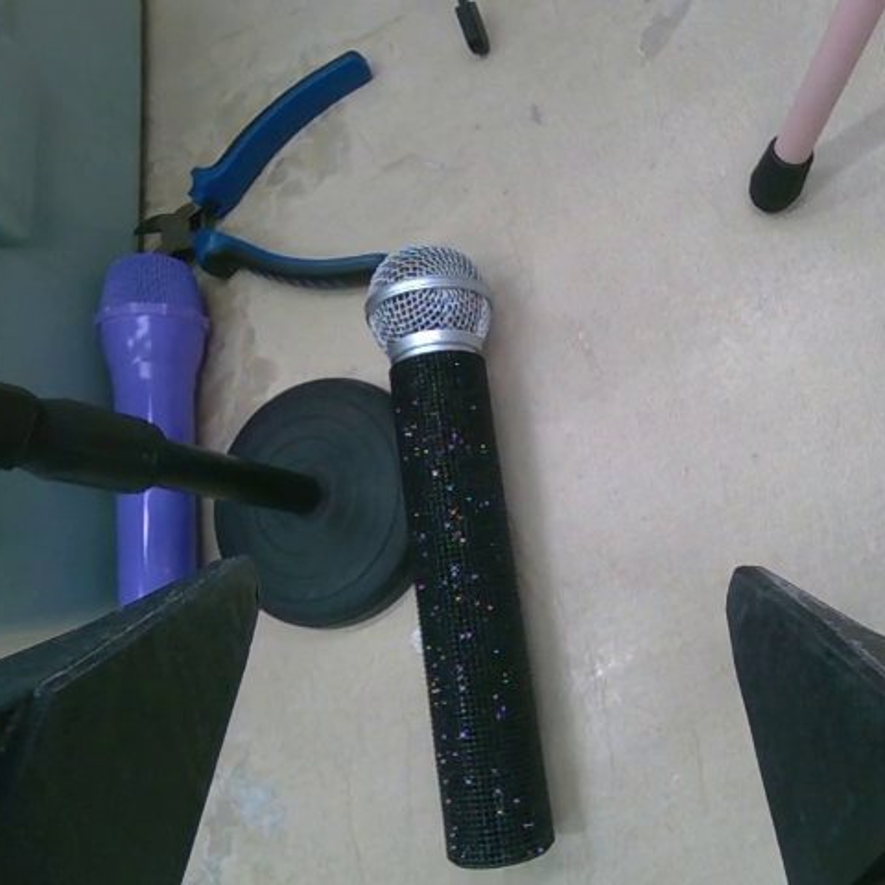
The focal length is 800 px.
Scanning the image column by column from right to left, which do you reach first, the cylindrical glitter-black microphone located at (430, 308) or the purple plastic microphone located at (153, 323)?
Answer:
the cylindrical glitter-black microphone
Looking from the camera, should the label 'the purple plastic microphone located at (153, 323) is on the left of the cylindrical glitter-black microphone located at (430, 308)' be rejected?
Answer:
no
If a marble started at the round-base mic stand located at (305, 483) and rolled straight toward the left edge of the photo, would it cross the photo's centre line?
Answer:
no
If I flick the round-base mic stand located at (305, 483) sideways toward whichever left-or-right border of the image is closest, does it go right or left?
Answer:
left
